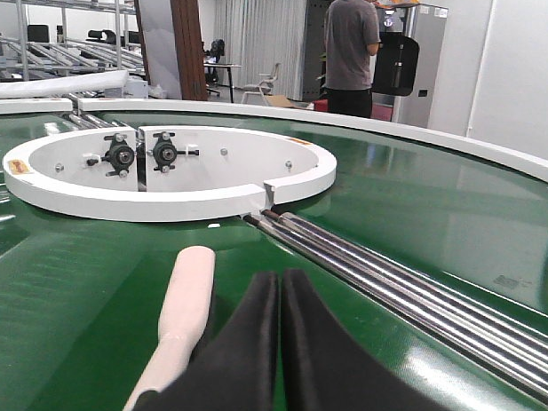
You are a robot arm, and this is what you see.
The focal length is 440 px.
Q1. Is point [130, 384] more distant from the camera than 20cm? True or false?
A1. True.

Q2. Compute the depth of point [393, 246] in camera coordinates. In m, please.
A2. Approximately 0.634m.

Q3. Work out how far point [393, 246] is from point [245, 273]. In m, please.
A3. Approximately 0.234m.

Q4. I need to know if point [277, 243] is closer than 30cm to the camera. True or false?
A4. False.

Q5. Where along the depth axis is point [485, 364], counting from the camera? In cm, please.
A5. Approximately 40.9cm.

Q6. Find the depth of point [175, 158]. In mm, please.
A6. Approximately 1139mm.

